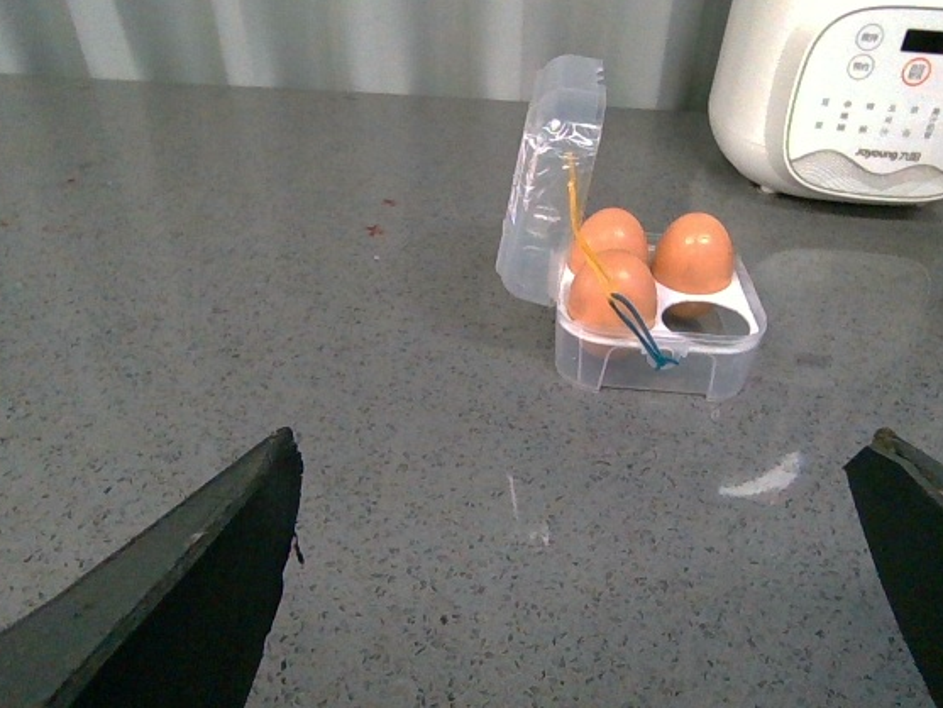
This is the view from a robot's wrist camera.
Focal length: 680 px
Question: How far past the fingertips, in the pointing direction, is the top egg near 694,254?
Answer: 22.8 centimetres

Question: The top egg near 694,254 - right of the hand or not? Write 1 for yes and 0 for no.
Answer: 1

